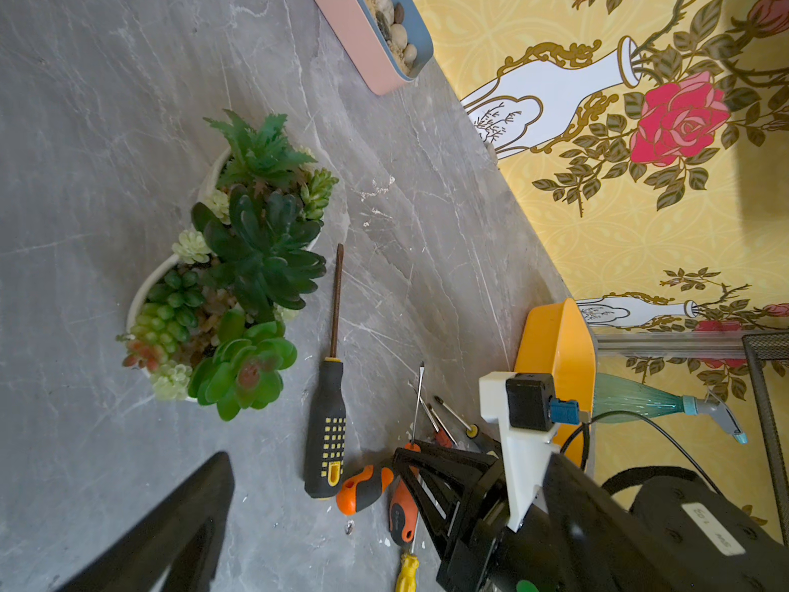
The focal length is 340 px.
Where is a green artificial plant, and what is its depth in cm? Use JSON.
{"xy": [238, 381], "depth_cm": 17.7}
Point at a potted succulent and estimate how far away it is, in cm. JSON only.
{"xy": [211, 308], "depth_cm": 18.8}
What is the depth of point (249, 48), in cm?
27.4
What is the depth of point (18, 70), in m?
0.177
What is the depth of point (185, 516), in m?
0.076
